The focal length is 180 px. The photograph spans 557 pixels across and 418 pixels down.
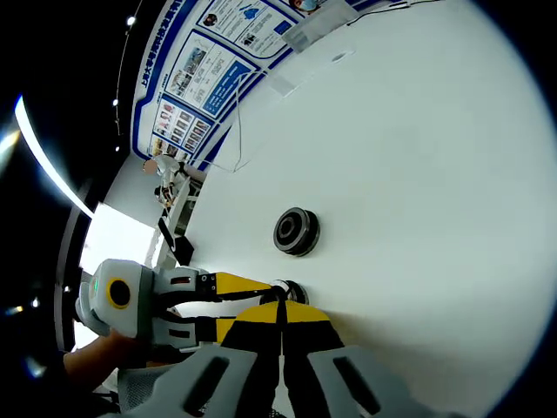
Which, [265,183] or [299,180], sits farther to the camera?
[265,183]

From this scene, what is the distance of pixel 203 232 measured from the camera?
0.429m

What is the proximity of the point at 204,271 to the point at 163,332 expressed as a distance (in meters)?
0.076

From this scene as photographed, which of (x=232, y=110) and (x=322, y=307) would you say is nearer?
(x=322, y=307)

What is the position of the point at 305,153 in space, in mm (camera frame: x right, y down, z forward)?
(30, -79, 225)

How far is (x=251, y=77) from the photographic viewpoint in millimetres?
1767

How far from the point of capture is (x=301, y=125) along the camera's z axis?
269 millimetres

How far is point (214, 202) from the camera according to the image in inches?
17.97

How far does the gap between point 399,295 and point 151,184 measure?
4.645 meters

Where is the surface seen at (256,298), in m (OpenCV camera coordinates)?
(-0.027, 0.088, 0.182)

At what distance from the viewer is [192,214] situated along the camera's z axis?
0.638 m

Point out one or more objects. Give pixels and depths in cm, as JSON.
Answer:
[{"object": "wheel", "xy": [293, 292], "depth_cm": 12.9}]

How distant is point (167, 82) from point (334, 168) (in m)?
2.916

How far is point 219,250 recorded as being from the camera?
0.304 metres

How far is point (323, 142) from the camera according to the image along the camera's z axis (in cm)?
20.7

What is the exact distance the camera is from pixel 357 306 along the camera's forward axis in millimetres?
103

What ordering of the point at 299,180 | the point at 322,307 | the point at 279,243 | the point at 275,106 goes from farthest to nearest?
the point at 275,106 → the point at 299,180 → the point at 279,243 → the point at 322,307

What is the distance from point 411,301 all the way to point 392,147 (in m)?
0.121
